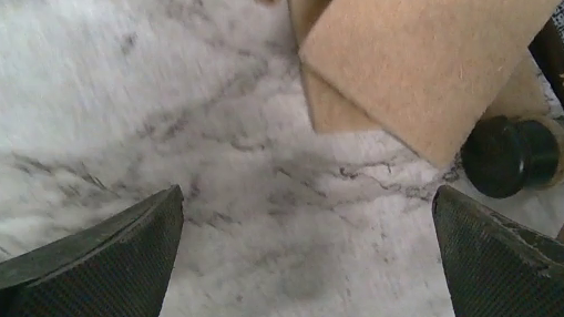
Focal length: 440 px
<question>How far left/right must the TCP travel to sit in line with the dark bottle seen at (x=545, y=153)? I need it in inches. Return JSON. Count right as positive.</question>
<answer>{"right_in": 5}</answer>
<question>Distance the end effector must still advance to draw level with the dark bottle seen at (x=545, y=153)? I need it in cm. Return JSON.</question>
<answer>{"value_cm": 5}</answer>
